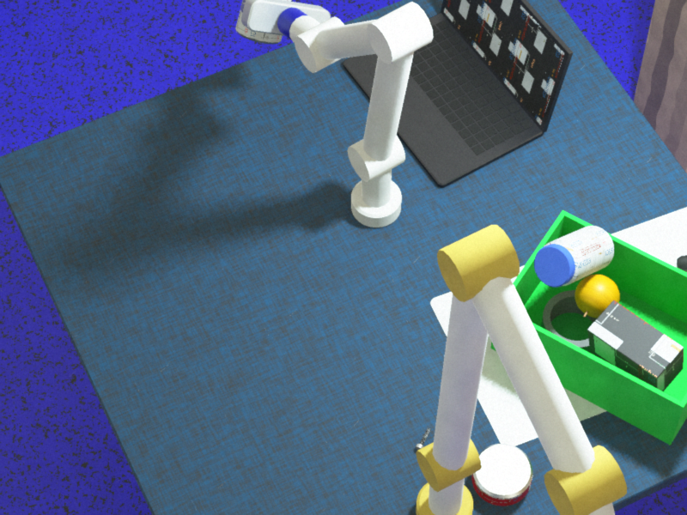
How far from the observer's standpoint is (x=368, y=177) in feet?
8.15

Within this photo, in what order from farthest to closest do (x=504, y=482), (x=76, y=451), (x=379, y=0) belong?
1. (x=379, y=0)
2. (x=76, y=451)
3. (x=504, y=482)

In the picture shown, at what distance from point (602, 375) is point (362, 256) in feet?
1.44

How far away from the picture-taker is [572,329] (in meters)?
2.50

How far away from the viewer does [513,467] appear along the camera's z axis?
92.41 inches

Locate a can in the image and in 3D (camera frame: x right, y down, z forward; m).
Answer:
[503, 475], at (0.226, 0.307, 2.341)

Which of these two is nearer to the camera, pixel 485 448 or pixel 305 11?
pixel 485 448

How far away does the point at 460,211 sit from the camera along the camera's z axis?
2.62m

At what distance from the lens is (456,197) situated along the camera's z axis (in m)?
2.64

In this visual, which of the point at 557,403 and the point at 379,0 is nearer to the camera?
the point at 557,403

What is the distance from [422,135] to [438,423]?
0.73 m

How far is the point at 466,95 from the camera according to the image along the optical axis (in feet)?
8.95

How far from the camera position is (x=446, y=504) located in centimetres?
226.8

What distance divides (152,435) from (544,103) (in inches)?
32.26

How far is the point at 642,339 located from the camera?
92.30 inches

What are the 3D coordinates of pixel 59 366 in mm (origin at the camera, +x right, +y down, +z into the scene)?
(-559, 214, 3264)

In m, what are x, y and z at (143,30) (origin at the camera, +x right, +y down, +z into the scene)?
(-0.448, -0.509, 3.717)

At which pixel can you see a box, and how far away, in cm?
(635, 347), 234.1 cm

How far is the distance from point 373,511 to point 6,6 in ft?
6.14
